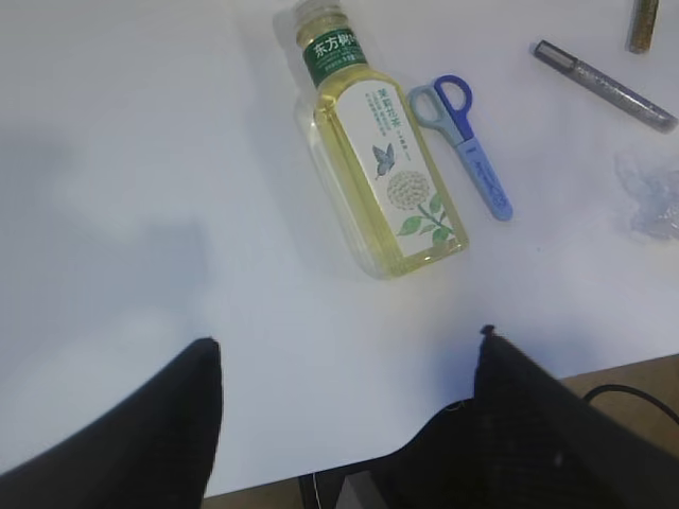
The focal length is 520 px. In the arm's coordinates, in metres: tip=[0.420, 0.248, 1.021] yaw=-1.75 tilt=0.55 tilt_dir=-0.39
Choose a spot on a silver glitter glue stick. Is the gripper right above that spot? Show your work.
Silver glitter glue stick: pixel (599, 84)
Where the gripper would land: (299, 340)
Error right in the image ≈ 0.237 m
Error up in the image ≈ 0.205 m
Image right, in the arm's axes = (cos(yaw), sin(yaw)) = (cos(-1.75), sin(-1.75)) = (-0.178, -0.984)
Image up, in the arm's axes = (-sin(yaw), cos(yaw)) = (0.984, -0.178)
Move = error right × image right + error up × image up = 0.237 × (-0.178, -0.984) + 0.205 × (0.984, -0.178) = (0.160, -0.270) m
Goal = tip + move = (0.420, 0.248) + (0.160, -0.270) = (0.580, -0.022) m
Distance to move = √(0.160² + (-0.270)²) = 0.314 m
Lined up (within 0.02 m)? 0.314 ≥ 0.02, so no
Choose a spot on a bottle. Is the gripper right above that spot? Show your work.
Bottle: pixel (406, 222)
Where the gripper would land: (299, 340)
Error right in the image ≈ 0.063 m
Error up in the image ≈ 0.077 m
Image right, in the arm's axes = (cos(yaw), sin(yaw)) = (cos(-1.75), sin(-1.75)) = (-0.178, -0.984)
Image up, in the arm's axes = (-sin(yaw), cos(yaw)) = (0.984, -0.178)
Move = error right × image right + error up × image up = 0.063 × (-0.178, -0.984) + 0.077 × (0.984, -0.178) = (0.065, -0.076) m
Goal = tip + move = (0.420, 0.248) + (0.065, -0.076) = (0.485, 0.172) m
Distance to move = √(0.065² + (-0.076)²) = 0.100 m
Lined up (within 0.02 m)? 0.100 ≥ 0.02, so no
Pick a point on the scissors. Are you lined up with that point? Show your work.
Scissors: pixel (451, 122)
Where the gripper would land: (299, 340)
Error right in the image ≈ 0.114 m
Error up in the image ≈ 0.167 m
Image right, in the arm's axes = (cos(yaw), sin(yaw)) = (cos(-1.75), sin(-1.75)) = (-0.178, -0.984)
Image up, in the arm's axes = (-sin(yaw), cos(yaw)) = (0.984, -0.178)
Move = error right × image right + error up × image up = 0.114 × (-0.178, -0.984) + 0.167 × (0.984, -0.178) = (0.144, -0.142) m
Goal = tip + move = (0.420, 0.248) + (0.144, -0.142) = (0.564, 0.106) m
Distance to move = √(0.144² + (-0.142)²) = 0.202 m
Lined up (within 0.02 m)? 0.202 ≥ 0.02, so no
